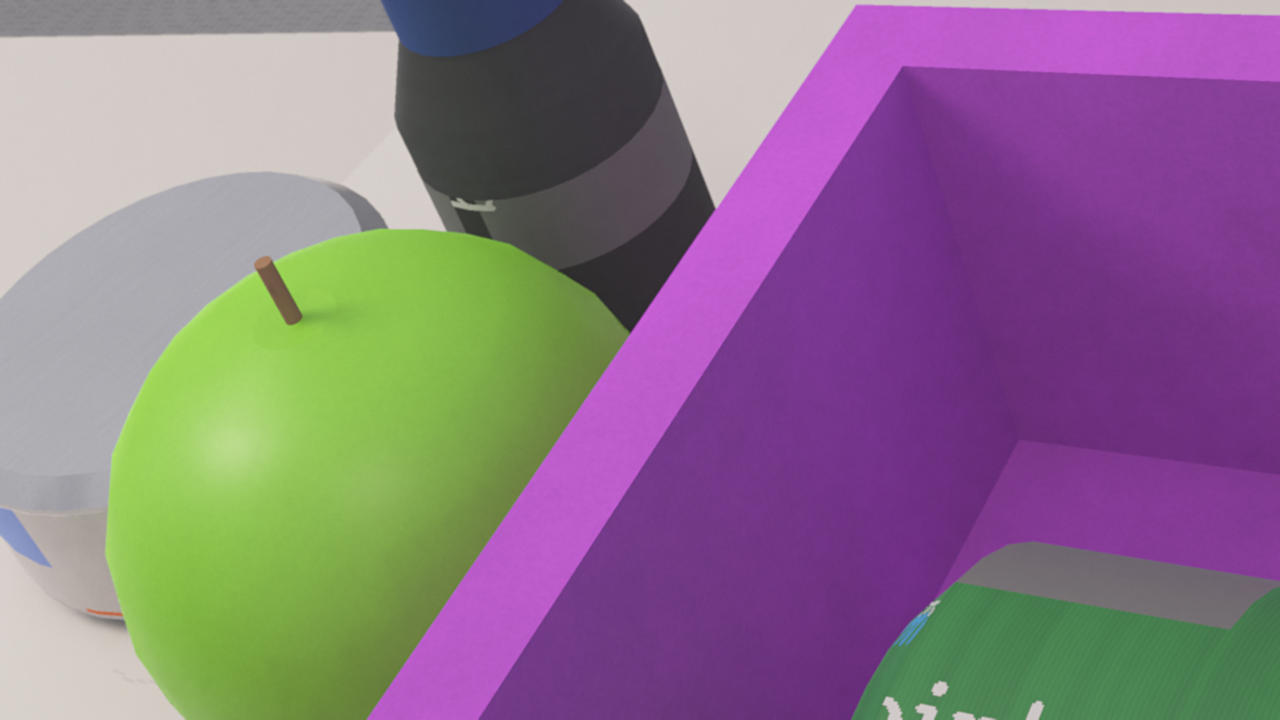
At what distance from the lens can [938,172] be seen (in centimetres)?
33.1

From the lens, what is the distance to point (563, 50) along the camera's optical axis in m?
0.36

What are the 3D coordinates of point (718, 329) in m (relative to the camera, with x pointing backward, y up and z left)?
(-0.291, 0.004, -0.010)

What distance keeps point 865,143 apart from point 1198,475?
0.08 metres

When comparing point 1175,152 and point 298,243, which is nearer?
point 1175,152

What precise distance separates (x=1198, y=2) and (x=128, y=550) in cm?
22.8

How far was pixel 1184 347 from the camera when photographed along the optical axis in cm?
33.2

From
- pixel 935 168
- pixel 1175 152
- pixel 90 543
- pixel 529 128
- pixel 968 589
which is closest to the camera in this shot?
pixel 968 589

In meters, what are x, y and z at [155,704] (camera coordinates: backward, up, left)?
(-0.388, -0.056, 0.079)

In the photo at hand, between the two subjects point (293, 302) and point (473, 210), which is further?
point (473, 210)

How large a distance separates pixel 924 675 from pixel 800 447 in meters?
0.07

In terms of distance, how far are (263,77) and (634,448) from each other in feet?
0.92

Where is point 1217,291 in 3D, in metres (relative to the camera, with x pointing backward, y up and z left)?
(-0.321, 0.009, -0.078)

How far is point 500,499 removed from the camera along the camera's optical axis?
30.3 cm

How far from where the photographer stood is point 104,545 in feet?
1.27

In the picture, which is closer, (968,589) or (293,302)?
(968,589)

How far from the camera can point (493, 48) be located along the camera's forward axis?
1.170 ft

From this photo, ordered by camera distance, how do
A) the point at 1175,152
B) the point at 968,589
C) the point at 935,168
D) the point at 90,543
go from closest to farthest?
the point at 968,589, the point at 1175,152, the point at 935,168, the point at 90,543

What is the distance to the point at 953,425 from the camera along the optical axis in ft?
1.13

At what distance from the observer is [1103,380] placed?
1.132 feet

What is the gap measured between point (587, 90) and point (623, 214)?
0.02 metres

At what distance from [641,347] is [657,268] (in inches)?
3.49

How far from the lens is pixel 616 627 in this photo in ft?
0.90
